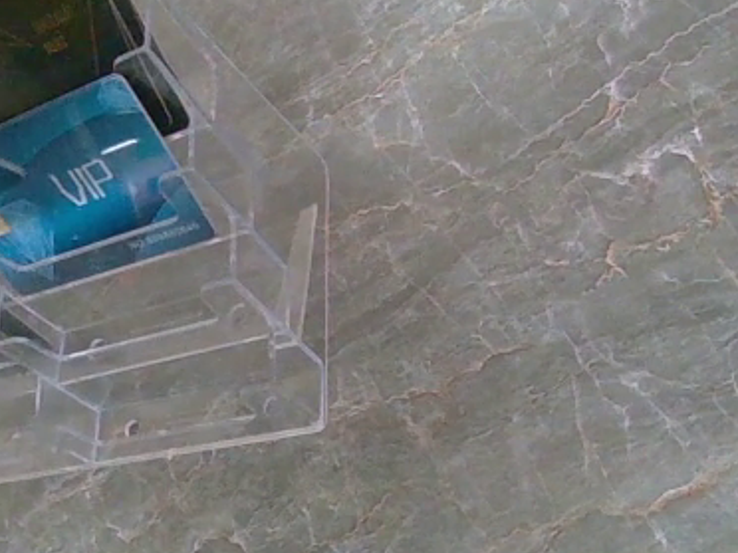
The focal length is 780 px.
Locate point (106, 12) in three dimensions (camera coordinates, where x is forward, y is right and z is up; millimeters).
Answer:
(216, -73, 73)

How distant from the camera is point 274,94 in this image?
321 mm

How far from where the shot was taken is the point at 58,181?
235 millimetres

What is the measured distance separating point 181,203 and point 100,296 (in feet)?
0.187

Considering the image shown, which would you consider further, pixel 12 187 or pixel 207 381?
pixel 207 381

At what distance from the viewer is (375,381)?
24.5 cm

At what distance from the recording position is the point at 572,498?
0.204 m

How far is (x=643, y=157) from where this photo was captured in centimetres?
23.5

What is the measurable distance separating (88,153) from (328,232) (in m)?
0.087

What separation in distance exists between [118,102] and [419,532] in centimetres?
14.7

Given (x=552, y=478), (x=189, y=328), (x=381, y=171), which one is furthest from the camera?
(x=381, y=171)

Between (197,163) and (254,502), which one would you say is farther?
(254,502)

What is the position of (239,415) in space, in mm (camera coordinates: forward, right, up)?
(263, -45, -48)

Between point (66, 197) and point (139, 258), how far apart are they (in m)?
0.029

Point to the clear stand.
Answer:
[207,322]

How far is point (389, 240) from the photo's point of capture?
10.43 inches

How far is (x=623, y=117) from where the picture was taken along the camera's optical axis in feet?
0.798

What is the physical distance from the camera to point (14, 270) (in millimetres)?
260
